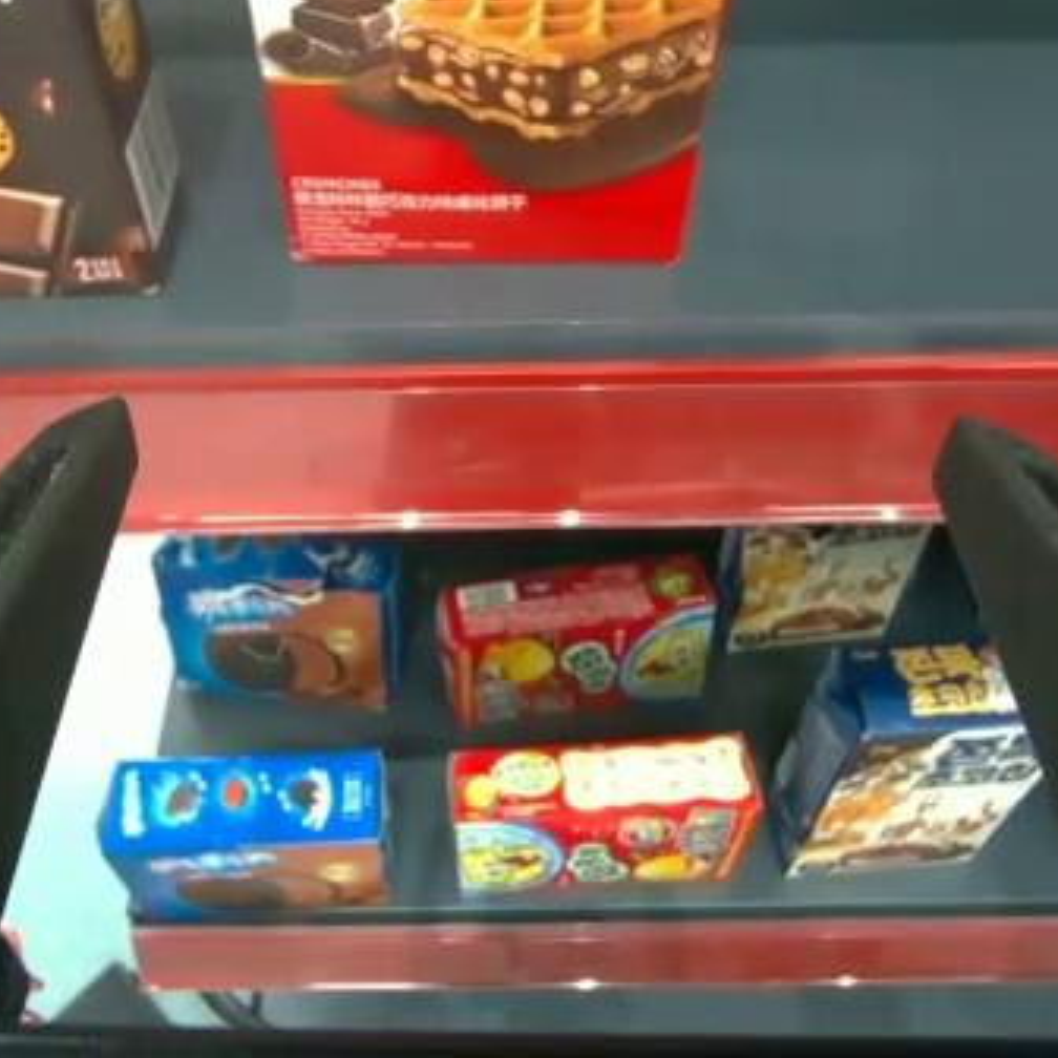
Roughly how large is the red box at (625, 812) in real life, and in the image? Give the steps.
True size ≈ 14.3 cm
Edges: (455, 824), (760, 804)
Apparent size = √((760 − 455)² + (824 − 804)²) = 306 px
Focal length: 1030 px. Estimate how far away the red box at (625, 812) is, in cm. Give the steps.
Distance from the camera = focal length × true size ÷ apparent size = 1030 × 14.3 ÷ 306 = 48.1 cm
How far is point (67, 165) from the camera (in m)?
0.220
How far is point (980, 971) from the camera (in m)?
0.533
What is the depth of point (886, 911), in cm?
50.9
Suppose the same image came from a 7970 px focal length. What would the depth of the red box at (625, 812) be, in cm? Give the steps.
Distance from the camera = focal length × true size ÷ apparent size = 7970 × 14.3 ÷ 306 = 372.5 cm
